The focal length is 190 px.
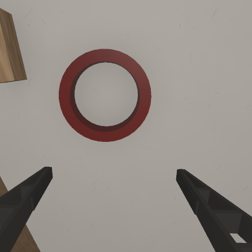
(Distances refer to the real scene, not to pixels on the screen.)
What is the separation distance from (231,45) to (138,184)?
197mm

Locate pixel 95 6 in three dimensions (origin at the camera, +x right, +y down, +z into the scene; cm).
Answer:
(-3.3, -12.8, 20.1)

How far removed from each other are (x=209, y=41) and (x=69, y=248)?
340 mm

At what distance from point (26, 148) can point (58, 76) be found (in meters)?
0.105

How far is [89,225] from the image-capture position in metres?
0.276

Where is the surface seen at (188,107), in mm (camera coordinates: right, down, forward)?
(74, -22, 234)

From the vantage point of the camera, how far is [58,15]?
7.91 inches

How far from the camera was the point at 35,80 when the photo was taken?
21.8 cm

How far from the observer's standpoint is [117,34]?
0.686ft

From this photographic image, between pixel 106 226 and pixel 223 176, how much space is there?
175 mm

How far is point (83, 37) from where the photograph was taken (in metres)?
0.208

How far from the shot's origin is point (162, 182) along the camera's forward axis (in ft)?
0.856

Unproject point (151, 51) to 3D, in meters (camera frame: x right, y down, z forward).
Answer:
(0.027, -0.083, 0.216)

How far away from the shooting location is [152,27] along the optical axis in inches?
8.23

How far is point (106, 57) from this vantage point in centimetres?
19.2

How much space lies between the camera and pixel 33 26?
0.203 meters

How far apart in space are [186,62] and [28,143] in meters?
0.218
